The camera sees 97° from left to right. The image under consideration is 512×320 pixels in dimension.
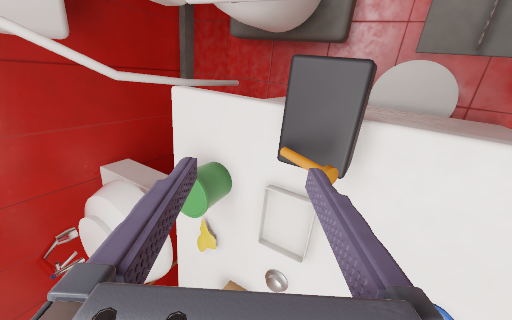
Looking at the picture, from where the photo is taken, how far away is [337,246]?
0.352ft

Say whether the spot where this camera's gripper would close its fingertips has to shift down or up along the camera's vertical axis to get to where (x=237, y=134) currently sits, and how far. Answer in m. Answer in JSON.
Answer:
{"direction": "up", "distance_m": 0.070}

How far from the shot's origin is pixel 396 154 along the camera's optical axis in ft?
1.260

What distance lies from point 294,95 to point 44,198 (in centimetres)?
134.4

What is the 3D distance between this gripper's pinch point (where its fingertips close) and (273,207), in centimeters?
38.7

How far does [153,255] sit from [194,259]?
75.6cm

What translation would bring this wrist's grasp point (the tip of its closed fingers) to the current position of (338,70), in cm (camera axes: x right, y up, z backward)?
(11.9, 13.6, -15.2)

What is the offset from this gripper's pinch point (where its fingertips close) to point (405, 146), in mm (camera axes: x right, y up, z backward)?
(250, 32, -206)

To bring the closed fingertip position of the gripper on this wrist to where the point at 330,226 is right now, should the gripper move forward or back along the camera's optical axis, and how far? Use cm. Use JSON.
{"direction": "back", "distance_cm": 5.0}

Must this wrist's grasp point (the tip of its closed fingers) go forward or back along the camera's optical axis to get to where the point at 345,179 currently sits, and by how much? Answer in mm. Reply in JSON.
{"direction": "forward", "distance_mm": 270}

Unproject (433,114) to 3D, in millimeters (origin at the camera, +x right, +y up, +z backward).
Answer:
(797, 204, -1017)

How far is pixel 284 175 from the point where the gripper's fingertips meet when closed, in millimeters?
342

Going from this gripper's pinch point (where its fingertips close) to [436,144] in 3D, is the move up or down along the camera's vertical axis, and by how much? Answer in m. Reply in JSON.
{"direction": "up", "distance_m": 0.034}

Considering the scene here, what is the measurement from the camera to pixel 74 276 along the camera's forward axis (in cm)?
6.5

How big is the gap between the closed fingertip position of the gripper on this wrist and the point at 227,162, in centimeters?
41.2

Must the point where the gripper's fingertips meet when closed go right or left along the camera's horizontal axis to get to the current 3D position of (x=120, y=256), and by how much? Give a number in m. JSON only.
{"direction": "left", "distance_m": 0.043}

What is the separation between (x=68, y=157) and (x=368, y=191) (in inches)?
53.52

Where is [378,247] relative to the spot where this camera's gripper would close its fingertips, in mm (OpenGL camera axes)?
(53, -26, 75)

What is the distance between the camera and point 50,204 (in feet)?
3.692

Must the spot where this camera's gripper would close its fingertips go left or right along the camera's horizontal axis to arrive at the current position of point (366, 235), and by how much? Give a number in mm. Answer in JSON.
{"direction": "right", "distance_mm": 51}
